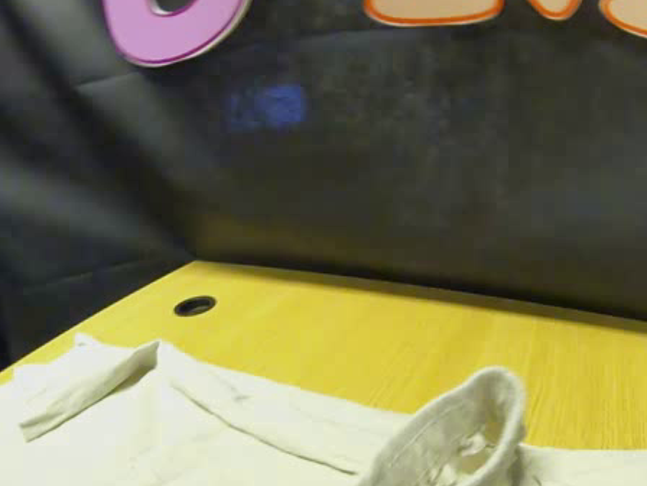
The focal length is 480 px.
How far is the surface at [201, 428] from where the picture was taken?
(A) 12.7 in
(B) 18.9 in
A
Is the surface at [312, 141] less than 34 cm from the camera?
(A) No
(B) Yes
A
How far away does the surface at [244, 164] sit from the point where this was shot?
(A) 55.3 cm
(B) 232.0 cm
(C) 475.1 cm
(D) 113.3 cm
A
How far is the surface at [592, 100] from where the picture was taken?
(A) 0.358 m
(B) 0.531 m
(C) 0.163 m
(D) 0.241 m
A
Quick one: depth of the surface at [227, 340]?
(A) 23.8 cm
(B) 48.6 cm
B
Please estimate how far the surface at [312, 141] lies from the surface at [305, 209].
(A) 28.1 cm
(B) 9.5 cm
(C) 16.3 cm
B
